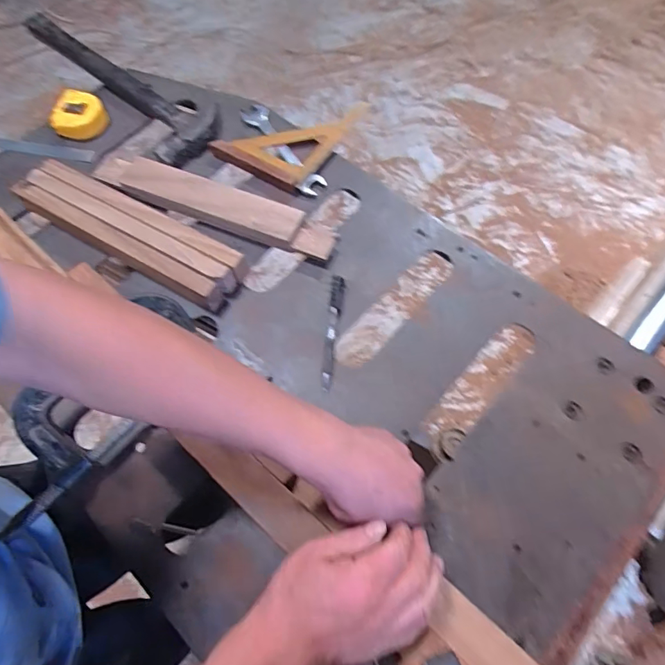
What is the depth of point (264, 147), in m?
0.637
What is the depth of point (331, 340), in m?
0.534
